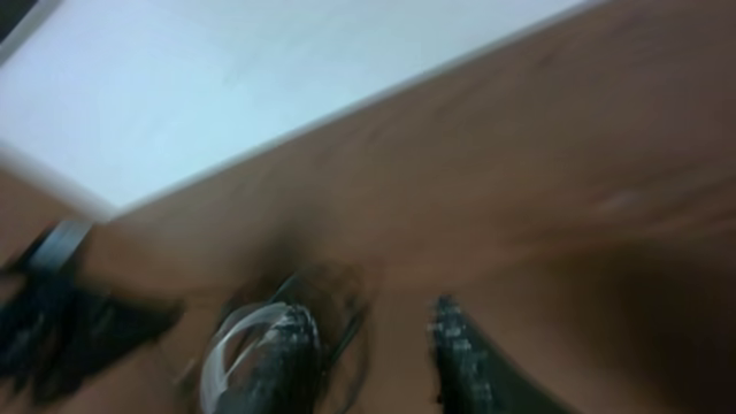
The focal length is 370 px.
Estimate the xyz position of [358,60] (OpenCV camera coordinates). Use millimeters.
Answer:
(-10, -219, 563)

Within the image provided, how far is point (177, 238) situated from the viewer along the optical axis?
26.56 inches

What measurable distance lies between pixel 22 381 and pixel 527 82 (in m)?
0.52

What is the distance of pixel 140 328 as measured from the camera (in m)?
0.29

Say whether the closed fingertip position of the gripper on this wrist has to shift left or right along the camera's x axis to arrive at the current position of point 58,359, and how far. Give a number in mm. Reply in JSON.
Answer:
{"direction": "left", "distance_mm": 208}

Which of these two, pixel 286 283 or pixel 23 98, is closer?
pixel 286 283

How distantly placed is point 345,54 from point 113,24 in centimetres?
36.0

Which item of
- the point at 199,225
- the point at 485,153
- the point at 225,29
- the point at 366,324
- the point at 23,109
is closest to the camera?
the point at 366,324

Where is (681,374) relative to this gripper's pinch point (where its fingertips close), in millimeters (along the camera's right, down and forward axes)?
(188, 65, 125)

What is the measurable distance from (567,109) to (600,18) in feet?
0.48

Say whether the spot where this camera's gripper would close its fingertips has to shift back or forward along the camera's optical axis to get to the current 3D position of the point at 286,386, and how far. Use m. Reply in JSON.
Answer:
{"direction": "back", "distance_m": 0.017}

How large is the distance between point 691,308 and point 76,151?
102.0cm

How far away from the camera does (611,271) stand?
0.27 m

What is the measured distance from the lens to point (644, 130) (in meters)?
0.32

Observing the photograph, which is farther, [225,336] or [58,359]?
[225,336]

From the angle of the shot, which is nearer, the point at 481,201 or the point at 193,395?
the point at 481,201

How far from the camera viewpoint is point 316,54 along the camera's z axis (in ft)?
1.85

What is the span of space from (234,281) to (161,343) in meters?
0.14

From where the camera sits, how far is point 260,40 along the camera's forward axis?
0.56 m

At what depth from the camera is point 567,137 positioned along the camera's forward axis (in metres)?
0.36

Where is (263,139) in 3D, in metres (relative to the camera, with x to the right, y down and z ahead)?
(-0.191, -0.124, 0.708)

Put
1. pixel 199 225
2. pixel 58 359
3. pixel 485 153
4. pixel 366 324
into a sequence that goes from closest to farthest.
pixel 58 359 < pixel 366 324 < pixel 485 153 < pixel 199 225

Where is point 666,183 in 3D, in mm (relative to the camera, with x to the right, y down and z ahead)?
(233, -17, 286)

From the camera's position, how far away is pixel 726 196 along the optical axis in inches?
10.24

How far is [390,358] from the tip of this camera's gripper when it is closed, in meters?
0.25

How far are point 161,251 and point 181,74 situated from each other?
12.46 inches

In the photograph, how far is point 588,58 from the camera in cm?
40.4
